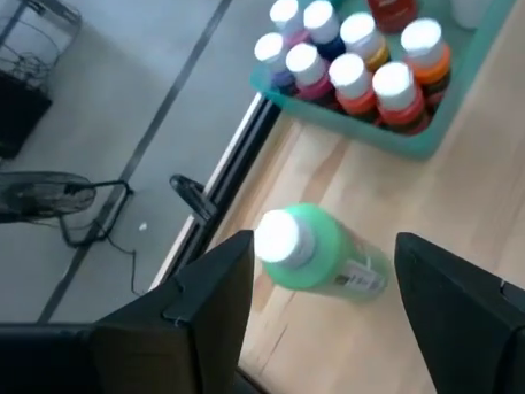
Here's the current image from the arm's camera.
If the robot clears objects from left to right in the image, which does it pick first, the white cap near column 423, row 44 or the green bottle near column 318, row 261? -> The green bottle
Going to the green bottle near column 318, row 261 after the white cap near column 423, row 44, would the gripper head left or right? -> Left
